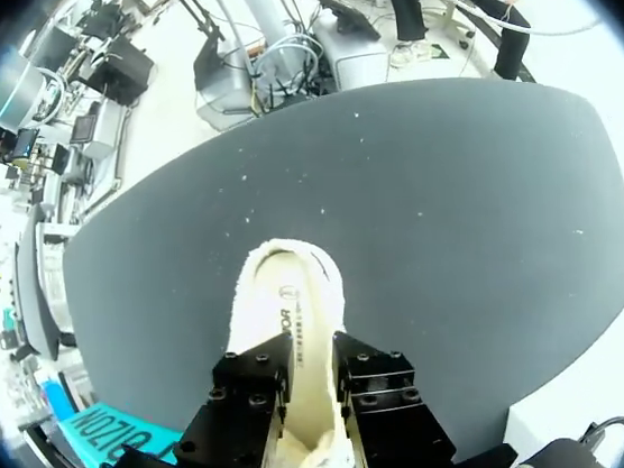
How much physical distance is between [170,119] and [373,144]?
1525mm

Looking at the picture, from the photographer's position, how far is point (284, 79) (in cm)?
89.1

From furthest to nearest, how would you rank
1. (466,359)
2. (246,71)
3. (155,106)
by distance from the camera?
(155,106) → (246,71) → (466,359)

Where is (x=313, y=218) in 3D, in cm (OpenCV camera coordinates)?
(0.2, -1.4, 20.7)

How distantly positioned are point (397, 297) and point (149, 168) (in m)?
1.54

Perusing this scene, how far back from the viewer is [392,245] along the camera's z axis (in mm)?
192

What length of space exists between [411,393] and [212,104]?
1009 millimetres

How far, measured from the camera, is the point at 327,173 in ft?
0.68

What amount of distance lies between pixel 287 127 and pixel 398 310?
20.1cm

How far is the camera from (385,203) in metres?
0.20

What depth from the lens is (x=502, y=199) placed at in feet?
0.57

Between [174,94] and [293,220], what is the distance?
1665 mm

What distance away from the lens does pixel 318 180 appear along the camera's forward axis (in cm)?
20.9

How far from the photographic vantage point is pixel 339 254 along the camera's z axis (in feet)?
0.66

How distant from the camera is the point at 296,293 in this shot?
0.527 feet

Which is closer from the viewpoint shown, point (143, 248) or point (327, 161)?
point (327, 161)

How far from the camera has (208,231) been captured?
228 mm

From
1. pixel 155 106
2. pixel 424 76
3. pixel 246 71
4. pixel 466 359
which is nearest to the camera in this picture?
pixel 466 359

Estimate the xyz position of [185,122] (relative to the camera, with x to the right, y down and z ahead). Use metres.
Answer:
(-0.739, -0.669, 1.148)

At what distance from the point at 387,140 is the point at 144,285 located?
0.33 metres

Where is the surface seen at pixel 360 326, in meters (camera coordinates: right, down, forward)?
(0.043, 0.079, 0.192)

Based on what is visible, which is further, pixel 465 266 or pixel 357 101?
pixel 357 101

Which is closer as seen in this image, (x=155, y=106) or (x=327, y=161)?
(x=327, y=161)
